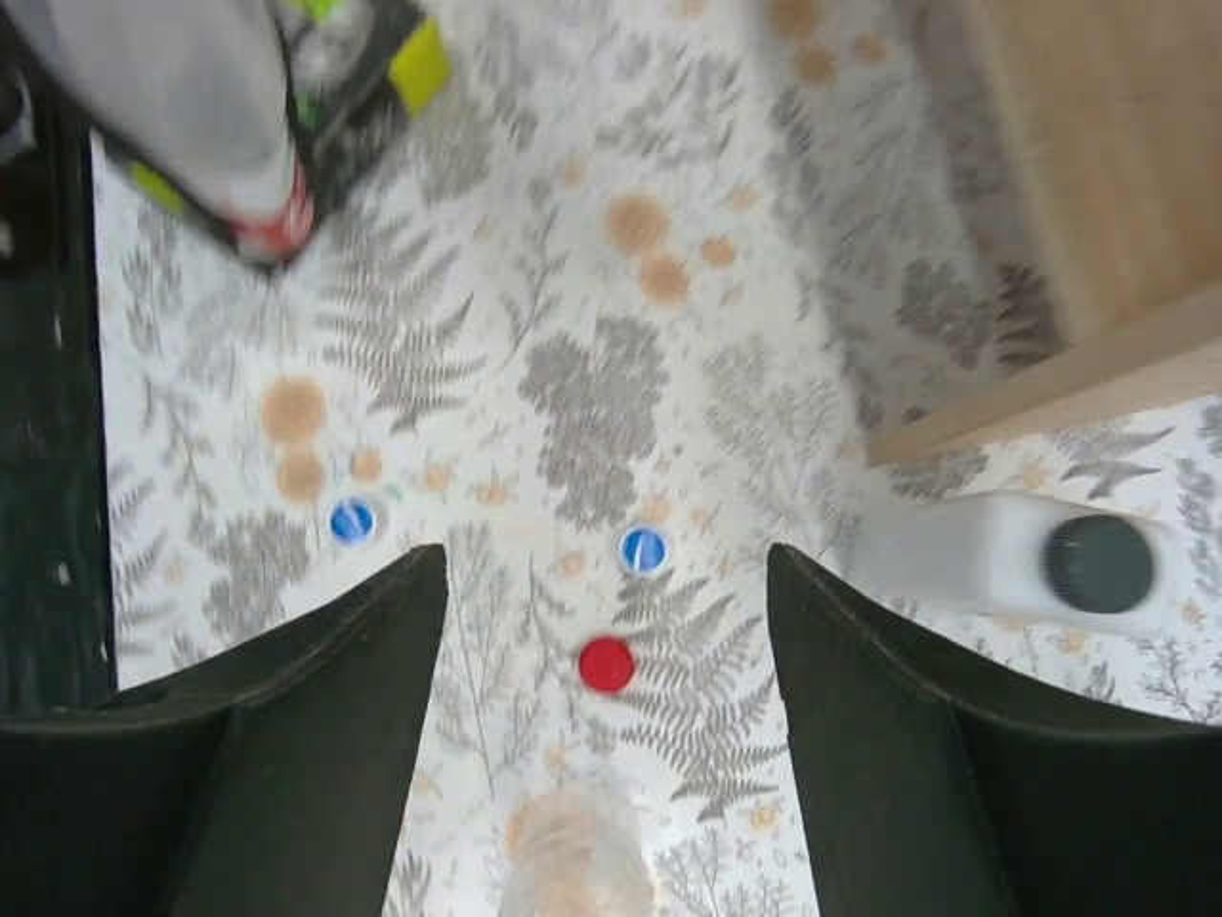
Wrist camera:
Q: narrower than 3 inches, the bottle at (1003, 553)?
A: yes
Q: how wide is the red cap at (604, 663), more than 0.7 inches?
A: yes
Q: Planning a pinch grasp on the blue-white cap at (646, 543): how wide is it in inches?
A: 1.2
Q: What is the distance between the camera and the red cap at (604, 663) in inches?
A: 16.8
